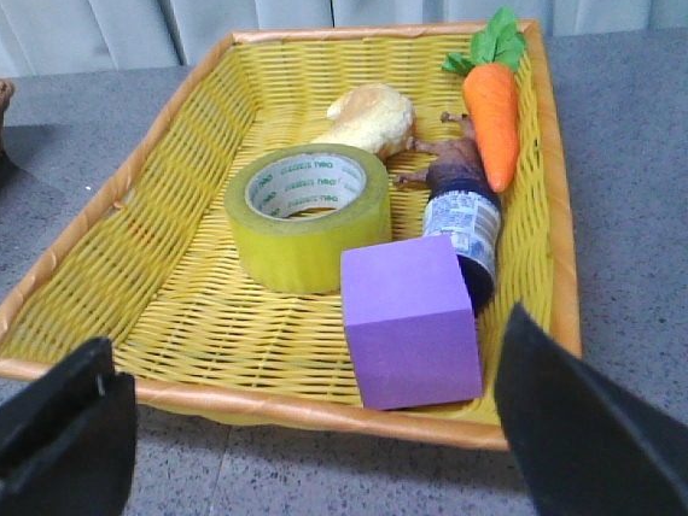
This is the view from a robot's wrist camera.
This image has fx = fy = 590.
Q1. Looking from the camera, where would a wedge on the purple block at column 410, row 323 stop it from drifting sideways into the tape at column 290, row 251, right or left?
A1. left

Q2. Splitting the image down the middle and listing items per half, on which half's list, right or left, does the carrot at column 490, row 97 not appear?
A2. left

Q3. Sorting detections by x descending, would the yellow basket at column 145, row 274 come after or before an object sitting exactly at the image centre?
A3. after

